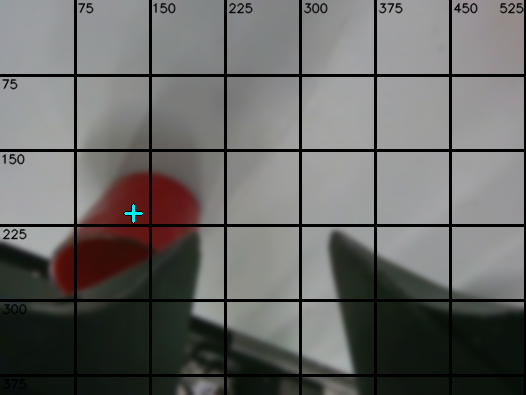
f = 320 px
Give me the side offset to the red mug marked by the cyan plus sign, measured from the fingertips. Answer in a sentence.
I need to move sideways to line up with the red mug marked by the cyan plus sign, and the move is 8.6 cm left.
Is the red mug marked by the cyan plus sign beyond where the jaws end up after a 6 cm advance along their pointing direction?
no
